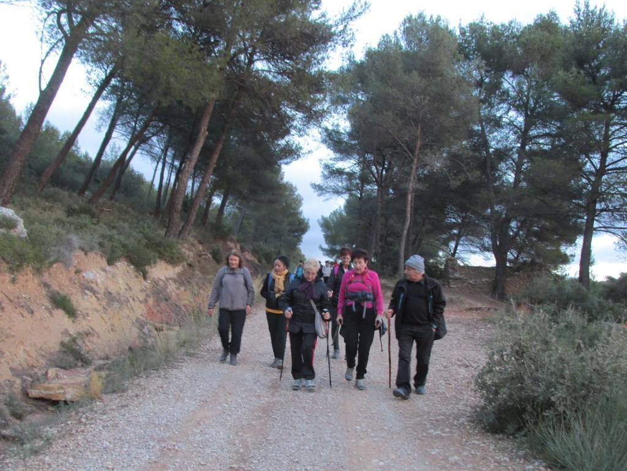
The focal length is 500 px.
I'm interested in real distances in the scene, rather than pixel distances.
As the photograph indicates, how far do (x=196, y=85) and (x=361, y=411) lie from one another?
11524 mm

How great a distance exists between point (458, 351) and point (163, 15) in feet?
40.6

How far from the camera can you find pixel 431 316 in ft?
20.4

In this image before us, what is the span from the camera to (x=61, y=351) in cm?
809

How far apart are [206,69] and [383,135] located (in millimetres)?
10817

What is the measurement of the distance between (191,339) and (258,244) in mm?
21118

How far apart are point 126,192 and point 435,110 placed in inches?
813

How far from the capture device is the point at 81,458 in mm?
4305

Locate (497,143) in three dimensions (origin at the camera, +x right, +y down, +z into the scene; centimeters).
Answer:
(966, -485, 2639)

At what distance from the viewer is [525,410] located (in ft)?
15.9

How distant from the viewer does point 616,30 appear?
18.9 meters

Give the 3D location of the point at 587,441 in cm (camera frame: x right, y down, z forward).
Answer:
(209, 157, 383)

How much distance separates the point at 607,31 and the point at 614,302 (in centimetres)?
1058

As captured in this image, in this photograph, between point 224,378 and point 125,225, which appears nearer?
point 224,378

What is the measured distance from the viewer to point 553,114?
838 inches

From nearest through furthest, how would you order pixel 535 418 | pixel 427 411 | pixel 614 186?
1. pixel 535 418
2. pixel 427 411
3. pixel 614 186

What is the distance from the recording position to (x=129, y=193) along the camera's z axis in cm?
3319

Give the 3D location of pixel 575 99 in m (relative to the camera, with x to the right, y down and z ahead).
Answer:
(10.01, -5.19, 19.19)

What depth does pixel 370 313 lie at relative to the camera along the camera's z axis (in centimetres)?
659

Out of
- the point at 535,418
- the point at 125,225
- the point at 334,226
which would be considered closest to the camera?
the point at 535,418

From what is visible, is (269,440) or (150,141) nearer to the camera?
(269,440)

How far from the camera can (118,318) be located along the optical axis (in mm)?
10250
